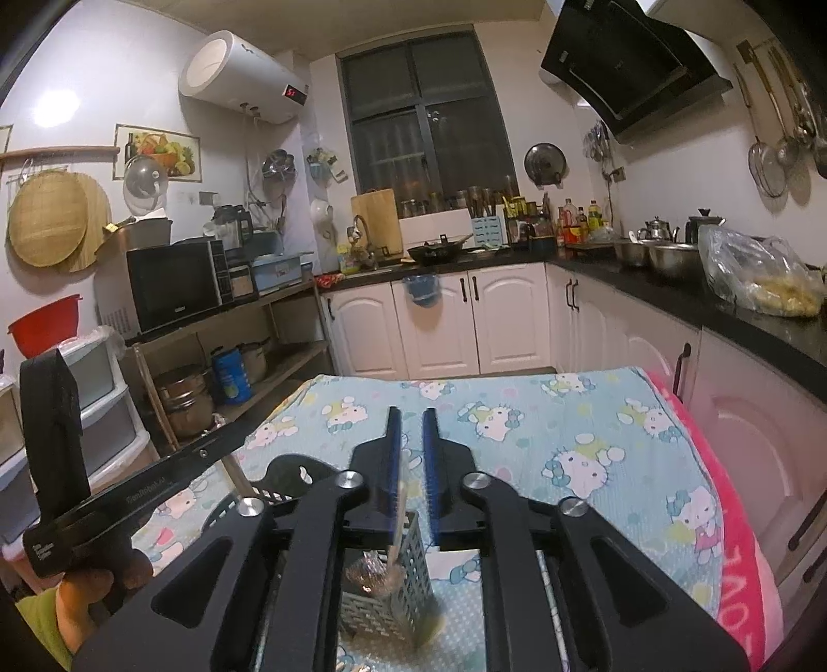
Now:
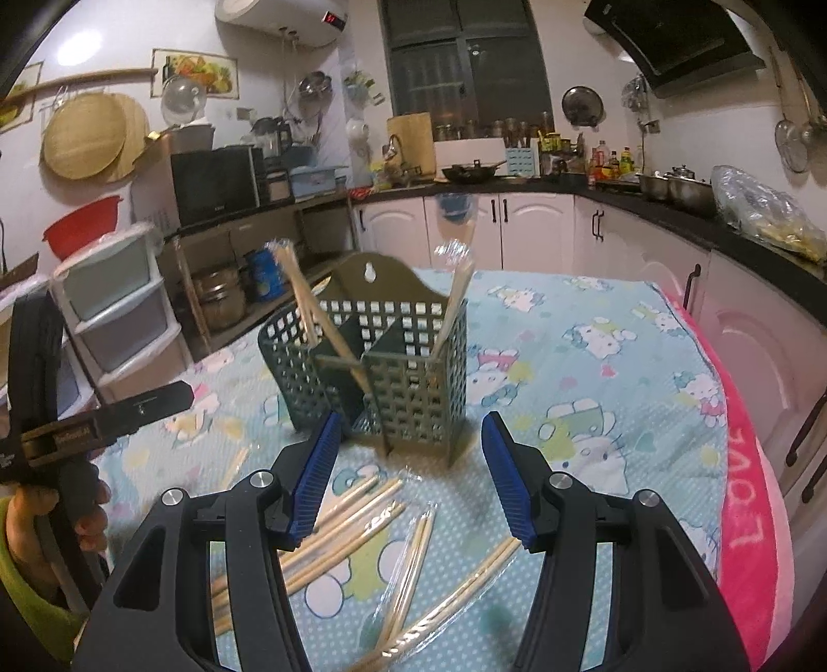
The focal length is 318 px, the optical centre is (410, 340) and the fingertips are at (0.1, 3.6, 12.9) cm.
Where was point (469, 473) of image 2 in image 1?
[435, 659]
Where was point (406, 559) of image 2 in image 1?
out of view
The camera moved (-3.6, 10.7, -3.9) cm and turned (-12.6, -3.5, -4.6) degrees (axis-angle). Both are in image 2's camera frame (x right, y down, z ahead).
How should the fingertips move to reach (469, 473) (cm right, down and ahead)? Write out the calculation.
Same point in image 1: (435, 659)
Lens distortion: too large to triangulate
Depth ≈ 24.3 cm
Right of the camera ≈ 4.8 cm
Down from the camera ≈ 11.0 cm
Offset = (right, down, depth) - fingertips = (4.8, 11.0, 24.3) - (0.1, 3.6, 12.9) = (4.7, 7.4, 11.4) cm
Between the fingers? no
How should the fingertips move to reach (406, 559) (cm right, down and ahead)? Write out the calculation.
Same point in image 1: out of view, so can't triangulate
Depth ≈ 18.2 cm
Right of the camera ≈ -0.3 cm
Down from the camera ≈ 15.1 cm
Offset = (right, down, depth) - fingertips = (-0.3, 15.1, 18.2) - (0.1, 3.6, 12.9) = (-0.4, 11.5, 5.3) cm
Between the fingers? no
